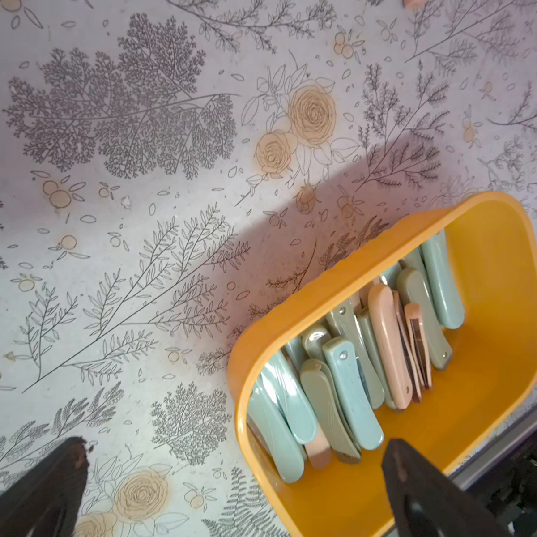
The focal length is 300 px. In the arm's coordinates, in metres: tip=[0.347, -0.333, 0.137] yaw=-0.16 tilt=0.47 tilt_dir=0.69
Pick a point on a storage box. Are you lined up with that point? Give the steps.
Storage box: pixel (335, 502)
Where the gripper would land: (186, 333)
Offset right in the picture ≈ 0.105 m
Offset up in the picture ≈ -0.126 m
Picture right, in the arm's axes = (cos(yaw), sin(yaw)) = (cos(-0.16), sin(-0.16)) = (0.987, -0.159)
Picture up, in the arm's axes = (-sin(yaw), cos(yaw)) = (0.159, 0.987)
Move = offset right * picture right + offset up * picture up = 0.105 * (0.987, -0.159) + (-0.126) * (0.159, 0.987) = (0.084, -0.141) m
Target = tip + move = (0.347, -0.333) + (0.084, -0.141) = (0.431, -0.474) m
Length of the move = sqrt(0.084^2 + (-0.141)^2) = 0.164 m
Lined up (within 0.02 m)? 0.164 >= 0.02, so no
